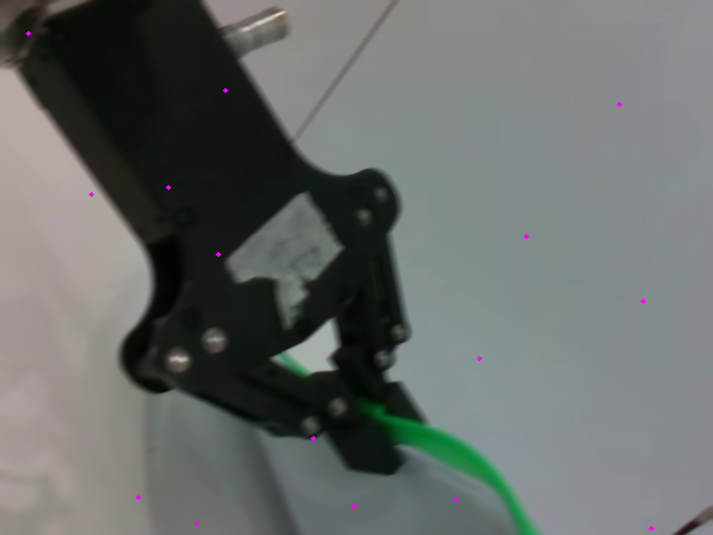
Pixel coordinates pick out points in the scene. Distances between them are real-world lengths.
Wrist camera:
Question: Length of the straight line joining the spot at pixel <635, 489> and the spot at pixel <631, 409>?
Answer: approximately 47 millimeters

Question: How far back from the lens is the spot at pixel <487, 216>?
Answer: approximately 465 millimeters

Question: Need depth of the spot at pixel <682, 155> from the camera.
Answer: approximately 383 millimeters

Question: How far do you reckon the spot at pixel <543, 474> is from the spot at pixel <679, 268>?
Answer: approximately 158 millimeters

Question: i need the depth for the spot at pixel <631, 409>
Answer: approximately 406 millimeters

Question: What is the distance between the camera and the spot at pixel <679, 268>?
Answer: approximately 386 millimeters

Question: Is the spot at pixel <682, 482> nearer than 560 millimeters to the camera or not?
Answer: yes

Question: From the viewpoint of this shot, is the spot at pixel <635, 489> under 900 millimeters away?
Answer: yes

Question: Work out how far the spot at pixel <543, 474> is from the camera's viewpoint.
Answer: approximately 442 millimeters

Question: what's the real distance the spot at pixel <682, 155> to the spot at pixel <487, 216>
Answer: approximately 128 millimeters

